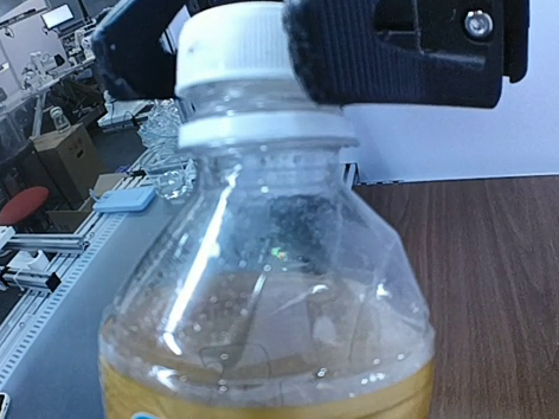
### between the spot at x=59, y=198 and the white cap located at x=248, y=47 which is further from camera
The spot at x=59, y=198, it's more distant.

### Does the amber bottle located at x=268, y=320 appear deeper in the image than the spot at x=36, y=256?
no

### Q: distance between the spot at x=36, y=256 and the amber bottle located at x=268, y=320, in feet?
About 2.8 feet.

### Which has more distance from the camera: the spot at x=65, y=198 or the spot at x=63, y=90?
Looks like the spot at x=63, y=90.

### How far do you reckon the spot at x=519, y=88 is from the white cap located at x=248, y=47, in feet?
It comes to 2.1 feet.

### Work out how far the spot at x=519, y=88 is from the camera's viewpoint. Measure in feet.
Depth: 1.8 feet.

### In this picture, how far from the camera is the spot at x=64, y=91, in feet?
That's 9.9 feet.

